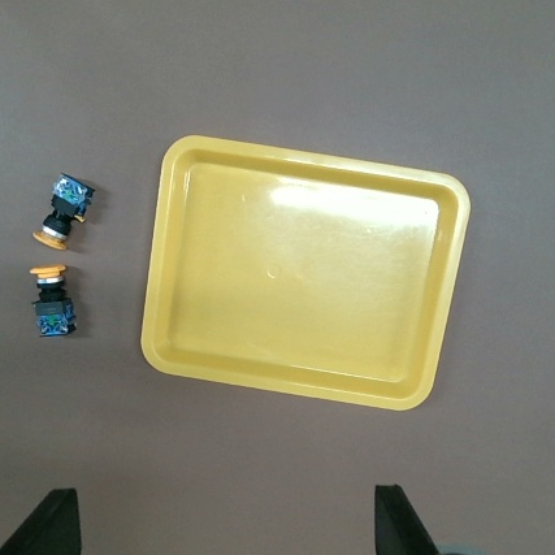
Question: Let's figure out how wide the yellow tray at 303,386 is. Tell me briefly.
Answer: The true width of the yellow tray at 303,386 is 13.1 in.

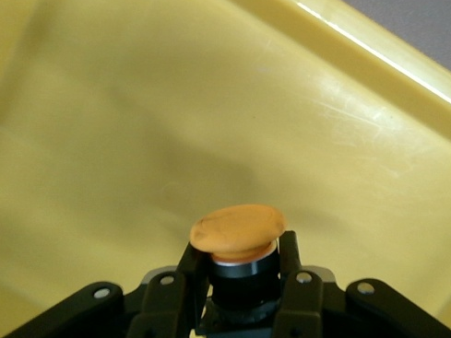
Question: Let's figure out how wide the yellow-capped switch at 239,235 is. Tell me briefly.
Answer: The true width of the yellow-capped switch at 239,235 is 1.4 in.

